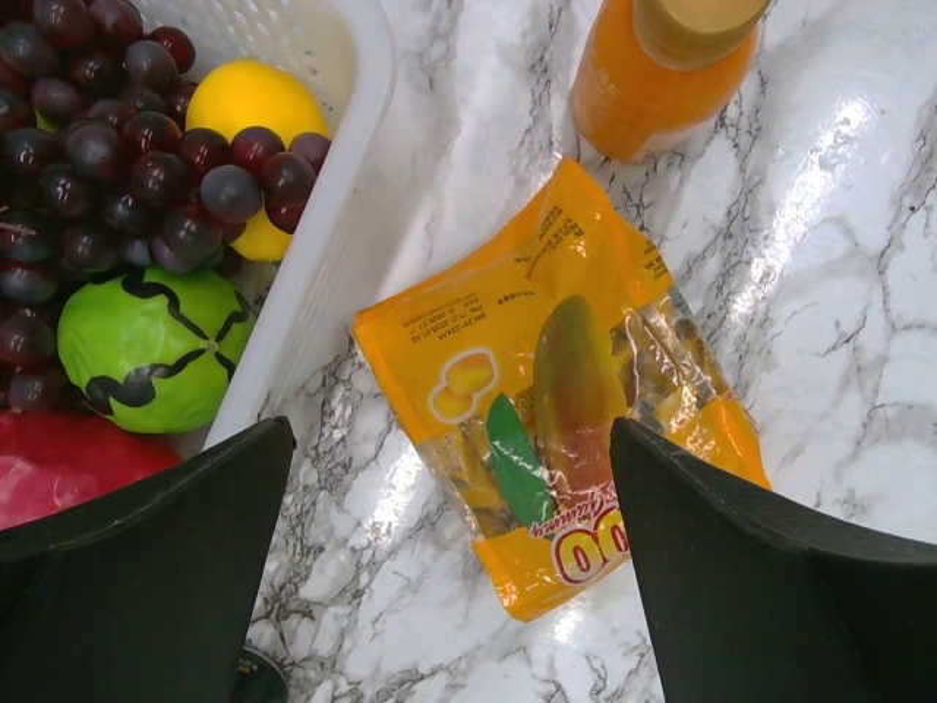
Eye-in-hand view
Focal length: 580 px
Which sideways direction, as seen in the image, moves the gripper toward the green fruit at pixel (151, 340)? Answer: left
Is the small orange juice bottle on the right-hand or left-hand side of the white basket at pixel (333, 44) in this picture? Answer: right
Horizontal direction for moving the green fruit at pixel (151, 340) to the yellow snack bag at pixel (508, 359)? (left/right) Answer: right
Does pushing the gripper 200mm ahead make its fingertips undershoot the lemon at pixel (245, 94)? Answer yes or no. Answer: no
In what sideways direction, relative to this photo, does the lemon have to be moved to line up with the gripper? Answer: right
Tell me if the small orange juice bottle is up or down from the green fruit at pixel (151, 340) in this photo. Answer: up
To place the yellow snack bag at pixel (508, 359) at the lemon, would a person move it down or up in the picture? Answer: up
